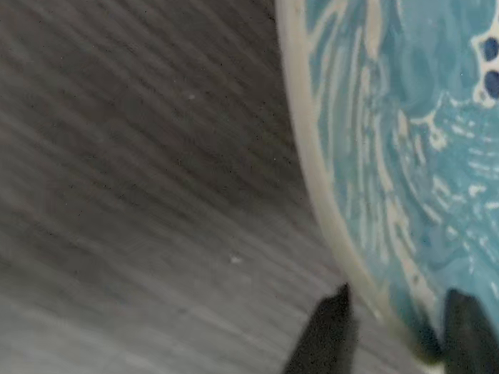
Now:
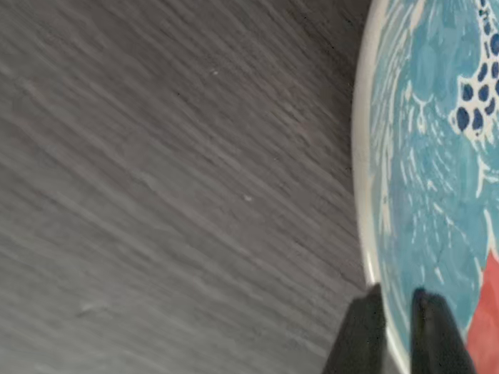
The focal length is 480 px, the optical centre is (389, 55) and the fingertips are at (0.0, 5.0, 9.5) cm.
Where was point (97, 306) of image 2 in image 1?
out of view
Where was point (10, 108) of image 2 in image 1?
out of view
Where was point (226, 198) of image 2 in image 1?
[207, 262]
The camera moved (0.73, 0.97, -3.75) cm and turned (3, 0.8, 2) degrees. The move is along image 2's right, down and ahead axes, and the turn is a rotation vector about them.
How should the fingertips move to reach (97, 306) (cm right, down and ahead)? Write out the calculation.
Match in image 1: out of view, so can't triangulate
Estimated depth ≈ 12.0 cm
Right of the camera ≈ -7.3 cm
Down from the camera ≈ 5.9 cm
Offset = (right, down, depth) - fingertips = (-7.3, 5.9, 12.0) - (0.0, 5.0, 9.5) = (-7.3, 0.9, 2.5) cm
Between the fingers? no
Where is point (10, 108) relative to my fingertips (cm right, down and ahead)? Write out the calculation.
Match in image 1: out of view, so can't triangulate
Estimated depth ≈ 10.6 cm
Right of the camera = (x - centre x) * depth / focal length = (10 - 389) * 10.6 / 480 = -8.4 cm
Down from the camera = (y - centre y) * depth / focal length = (108 - 55) * 10.6 / 480 = 1.2 cm
Offset = (right, down, depth) - fingertips = (-8.4, 1.2, 10.6) - (0.0, 5.0, 9.5) = (-8.4, -3.8, 1.1) cm
Between the fingers? no
